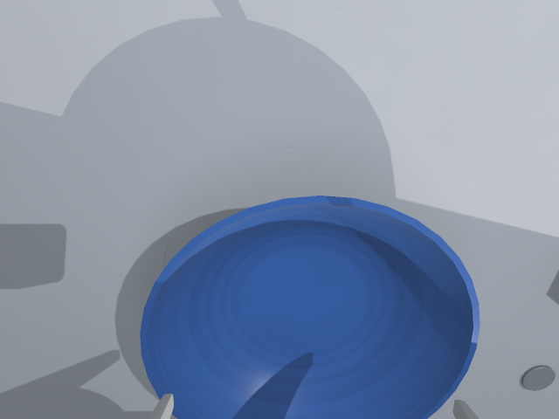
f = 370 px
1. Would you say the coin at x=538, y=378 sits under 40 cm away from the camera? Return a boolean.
True
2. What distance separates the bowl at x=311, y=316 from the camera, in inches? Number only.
8.2
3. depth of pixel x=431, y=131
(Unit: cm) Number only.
17.3
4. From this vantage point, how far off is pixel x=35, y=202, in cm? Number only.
17.9
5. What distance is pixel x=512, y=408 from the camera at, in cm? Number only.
24.8
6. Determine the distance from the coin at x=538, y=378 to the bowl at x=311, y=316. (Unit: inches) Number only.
6.2
